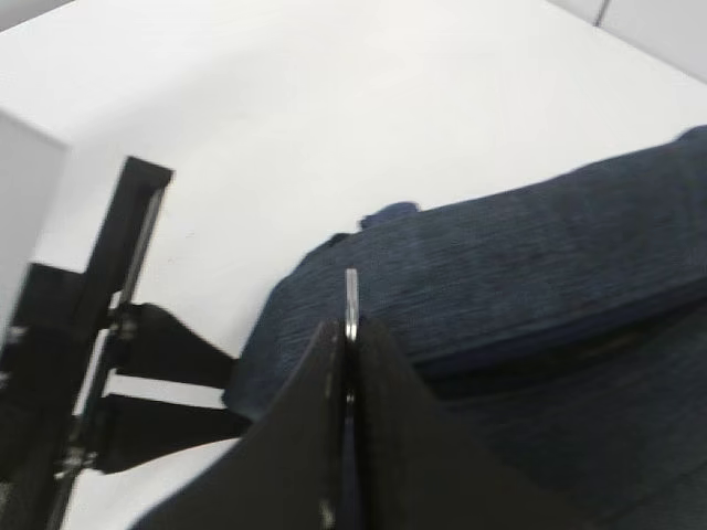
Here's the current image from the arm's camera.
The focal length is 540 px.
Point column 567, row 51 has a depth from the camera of 513 mm.
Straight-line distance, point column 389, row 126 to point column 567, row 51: 191 mm.
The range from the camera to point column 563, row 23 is 539 mm.
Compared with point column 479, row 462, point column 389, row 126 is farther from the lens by 402 mm.
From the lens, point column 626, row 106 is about 465 mm away.
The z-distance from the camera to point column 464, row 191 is 423 mm.
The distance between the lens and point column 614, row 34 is 532 mm.
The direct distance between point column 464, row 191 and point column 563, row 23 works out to 243 mm.
